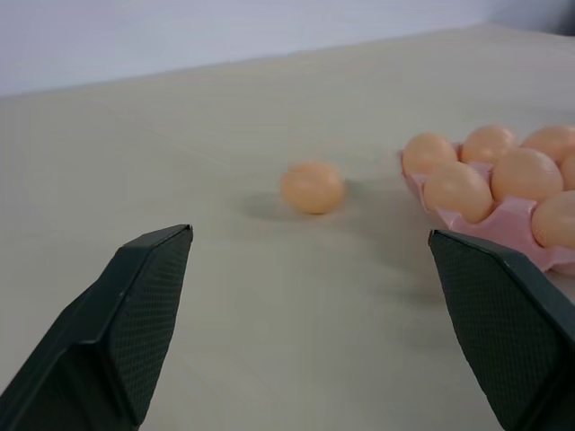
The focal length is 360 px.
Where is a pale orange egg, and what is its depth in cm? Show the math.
Location: (553, 215)
Opposite edges: (552, 196), (552, 245)
Span in the image = 245 - 196 = 49 px
Physical span ≈ 2.9 cm
Distance from the camera = focal length × physical span / span in the image = 360 × 2.9 / 49 = 21.3 cm
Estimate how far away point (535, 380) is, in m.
0.061
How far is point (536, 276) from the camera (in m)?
0.069
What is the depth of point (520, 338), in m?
0.065
